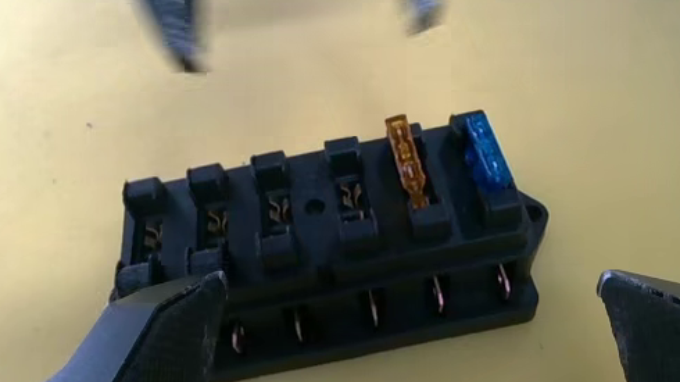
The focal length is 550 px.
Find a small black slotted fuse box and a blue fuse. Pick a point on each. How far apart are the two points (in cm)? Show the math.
Small black slotted fuse box: at (357, 247), depth ~ 11.6 cm
Blue fuse: at (490, 171), depth ~ 11.6 cm
Gap in the image plane ~ 3.3 cm
Depth gap = 11.6 - 11.6 = 0.0 cm
Distance = sqrt(gap in the image plane**2 + depth gap**2) = sqrt(3.3**2 + 0.0**2) = 3.3 cm
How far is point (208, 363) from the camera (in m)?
0.093
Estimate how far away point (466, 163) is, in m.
0.126
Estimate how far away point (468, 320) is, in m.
0.124
